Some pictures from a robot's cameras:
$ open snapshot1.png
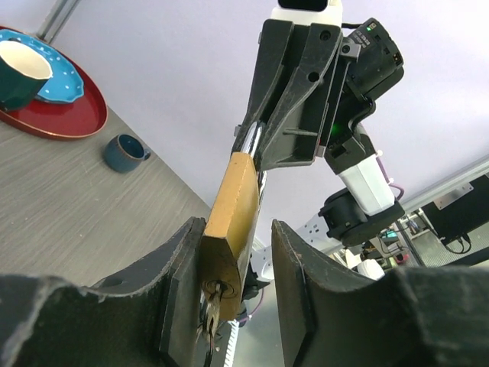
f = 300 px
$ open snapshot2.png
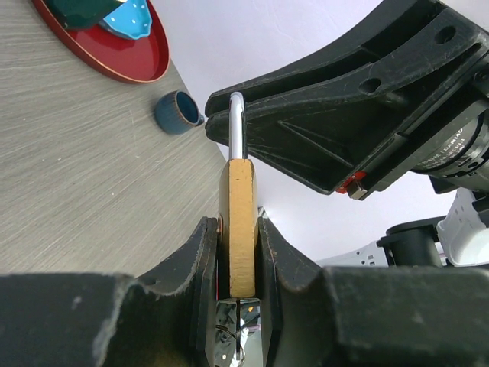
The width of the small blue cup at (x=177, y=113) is 9.7 centimetres.
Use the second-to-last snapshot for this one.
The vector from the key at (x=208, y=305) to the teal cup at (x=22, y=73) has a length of 57.1 centimetres.
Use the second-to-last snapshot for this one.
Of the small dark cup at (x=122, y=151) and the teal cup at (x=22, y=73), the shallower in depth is the teal cup.
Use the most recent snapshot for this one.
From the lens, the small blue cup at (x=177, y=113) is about 59.2 centimetres away.
